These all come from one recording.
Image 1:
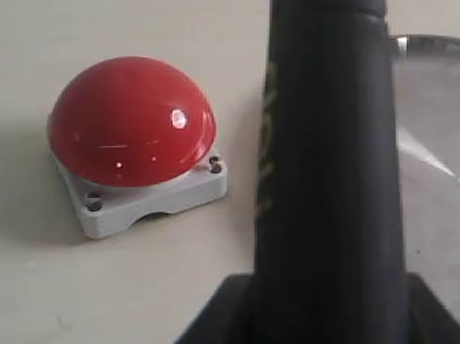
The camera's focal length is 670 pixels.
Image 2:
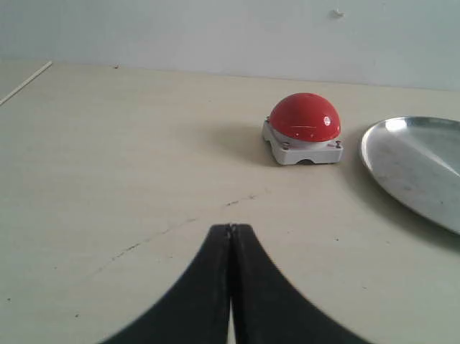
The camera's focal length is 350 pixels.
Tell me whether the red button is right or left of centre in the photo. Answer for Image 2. right
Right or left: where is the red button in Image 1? left
